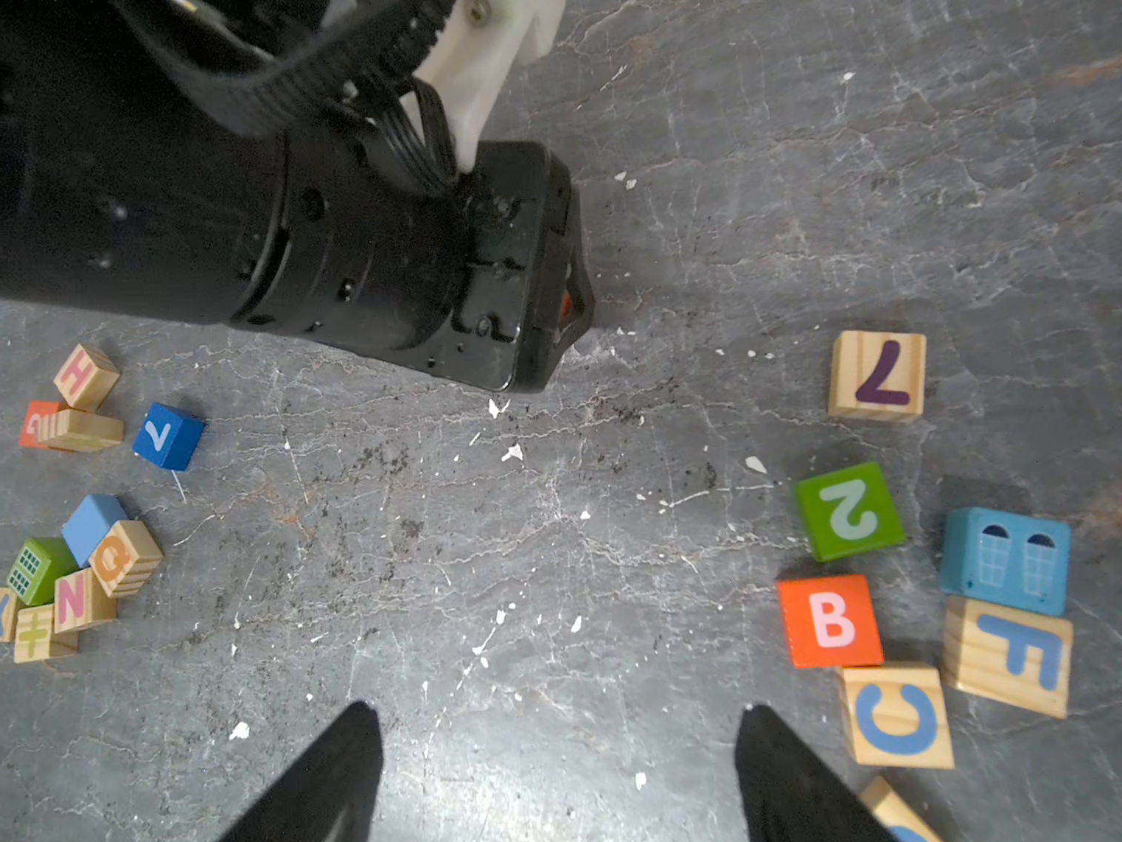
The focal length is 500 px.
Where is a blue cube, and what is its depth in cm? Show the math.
Pixel: (1006, 554)
Edge pixels: (998, 604), (1014, 515)
Apparent size = √((1014 − 998)² + (604 − 515)²) = 90 px
Actual size ≈ 2.9 cm
Distance from the camera = focal length × actual size ÷ apparent size = 500 × 2.9 ÷ 90 = 16.1 cm
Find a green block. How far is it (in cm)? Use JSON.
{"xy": [844, 502], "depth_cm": 18.8}
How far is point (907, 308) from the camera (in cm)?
20.8
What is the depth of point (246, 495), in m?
0.285
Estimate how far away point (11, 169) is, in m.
0.068
